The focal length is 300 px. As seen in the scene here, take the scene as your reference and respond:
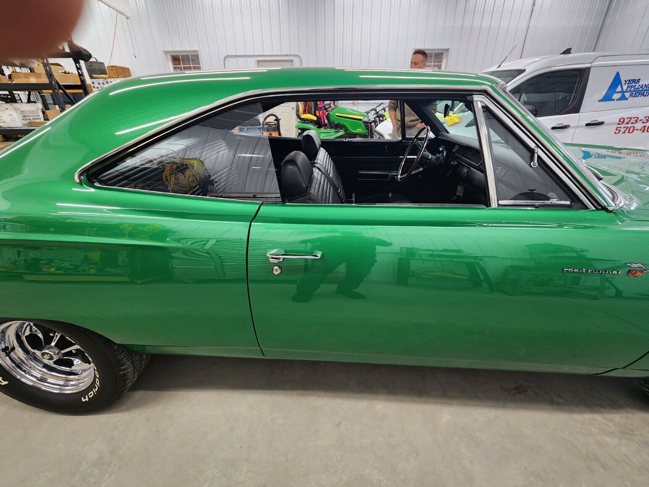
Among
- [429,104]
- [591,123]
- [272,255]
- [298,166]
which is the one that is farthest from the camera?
[591,123]

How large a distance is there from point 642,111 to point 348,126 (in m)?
4.13

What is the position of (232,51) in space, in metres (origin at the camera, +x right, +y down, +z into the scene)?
(-2.52, -5.24, 8.18)

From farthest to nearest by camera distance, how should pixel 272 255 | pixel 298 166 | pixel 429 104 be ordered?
pixel 429 104 > pixel 298 166 > pixel 272 255

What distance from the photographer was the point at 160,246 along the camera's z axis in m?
1.07

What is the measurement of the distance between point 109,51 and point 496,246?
1032 cm

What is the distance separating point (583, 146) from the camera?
2269mm

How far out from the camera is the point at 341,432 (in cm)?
138

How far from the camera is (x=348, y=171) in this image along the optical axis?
2430 millimetres

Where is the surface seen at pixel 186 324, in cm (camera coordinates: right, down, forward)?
(-55, 32, 121)

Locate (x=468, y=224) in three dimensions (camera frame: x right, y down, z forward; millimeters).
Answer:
(520, -70, 1093)

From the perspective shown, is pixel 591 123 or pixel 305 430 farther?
pixel 591 123

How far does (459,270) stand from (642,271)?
619 millimetres

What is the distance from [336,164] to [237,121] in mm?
955

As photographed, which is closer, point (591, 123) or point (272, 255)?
point (272, 255)

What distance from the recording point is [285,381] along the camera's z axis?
1.63m

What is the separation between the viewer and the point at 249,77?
1.17 meters

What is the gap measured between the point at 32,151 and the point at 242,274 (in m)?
0.94

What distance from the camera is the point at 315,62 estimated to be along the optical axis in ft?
26.7

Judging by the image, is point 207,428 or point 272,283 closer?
point 272,283

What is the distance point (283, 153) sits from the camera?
2325 mm

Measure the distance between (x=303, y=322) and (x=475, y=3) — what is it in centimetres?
999

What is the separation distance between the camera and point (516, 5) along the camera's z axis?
305 inches
